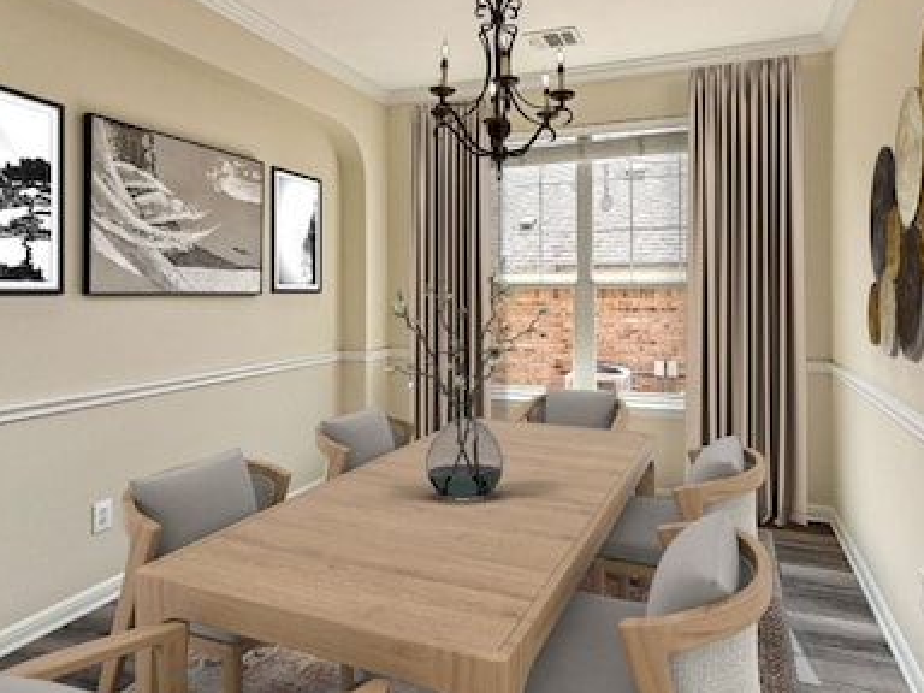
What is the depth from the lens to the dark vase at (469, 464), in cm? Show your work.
Edges: (465, 417), (464, 501)
Actual span across the line of sight ≈ 26.1 cm
Span in the image = √((465 - 464)² + (501 - 417)²) = 84 px
Focal length ≈ 660 px
Depth = focal length × actual span / span in the image = 660 × 26.1 / 84 = 205.1 cm
